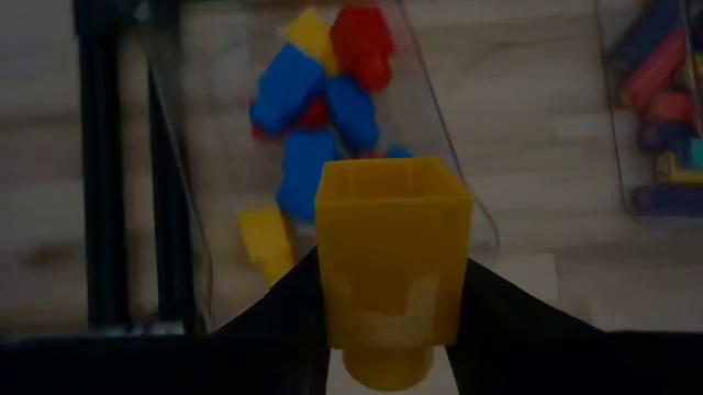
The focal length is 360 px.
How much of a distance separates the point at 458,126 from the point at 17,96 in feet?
1.25

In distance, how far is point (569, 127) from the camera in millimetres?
314

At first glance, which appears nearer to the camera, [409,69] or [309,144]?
[309,144]

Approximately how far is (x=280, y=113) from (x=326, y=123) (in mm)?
41

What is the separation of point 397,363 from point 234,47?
0.31m

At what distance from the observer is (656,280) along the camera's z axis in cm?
30.8

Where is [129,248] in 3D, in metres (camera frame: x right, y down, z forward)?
(-0.188, 0.040, 0.294)

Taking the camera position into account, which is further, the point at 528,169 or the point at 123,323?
the point at 528,169

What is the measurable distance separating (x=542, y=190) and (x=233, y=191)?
0.880ft

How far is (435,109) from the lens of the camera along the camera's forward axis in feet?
1.02

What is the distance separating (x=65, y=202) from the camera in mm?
298

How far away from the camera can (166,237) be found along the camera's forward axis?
0.28 metres

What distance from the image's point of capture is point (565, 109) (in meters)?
0.32

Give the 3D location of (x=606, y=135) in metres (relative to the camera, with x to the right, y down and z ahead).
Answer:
(0.225, -0.059, 0.314)

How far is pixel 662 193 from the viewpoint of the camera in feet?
0.98

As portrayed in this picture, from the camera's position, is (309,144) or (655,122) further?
(655,122)

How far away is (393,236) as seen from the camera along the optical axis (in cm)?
7.0
